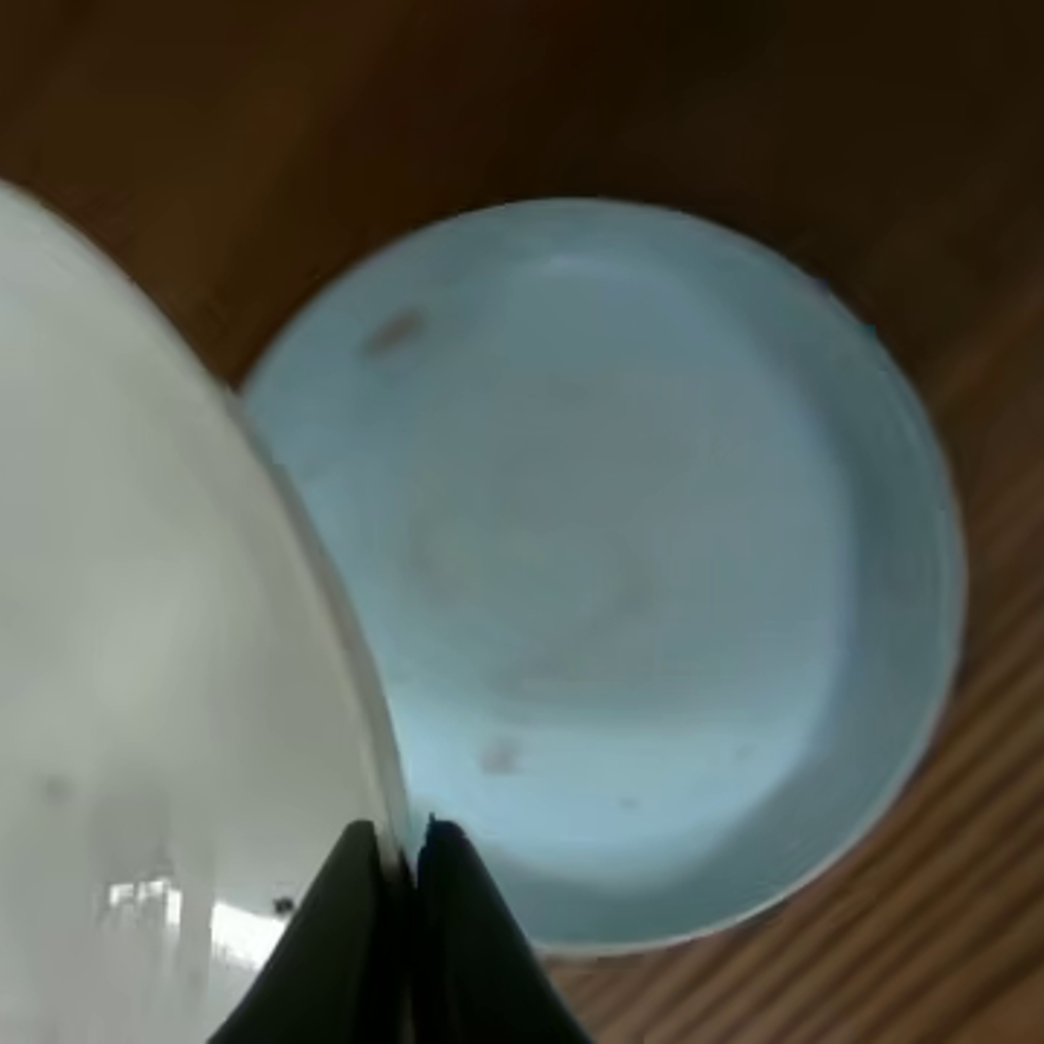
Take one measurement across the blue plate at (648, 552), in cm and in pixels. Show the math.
Actual span: about 18.7 cm
Edges: (499, 206), (790, 895)
Apparent span = sqrt((790 - 499)^2 + (895 - 206)^2) = 748 px
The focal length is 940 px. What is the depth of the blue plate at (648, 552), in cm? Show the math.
Distance from the camera = focal length * actual span / apparent span = 940 * 18.7 / 748 = 23.5 cm
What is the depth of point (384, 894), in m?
0.080
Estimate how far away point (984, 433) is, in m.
0.218
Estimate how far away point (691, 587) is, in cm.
23.6
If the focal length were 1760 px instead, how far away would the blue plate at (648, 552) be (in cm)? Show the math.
Distance from the camera = focal length * actual span / apparent span = 1760 * 18.7 / 748 = 44.0 cm
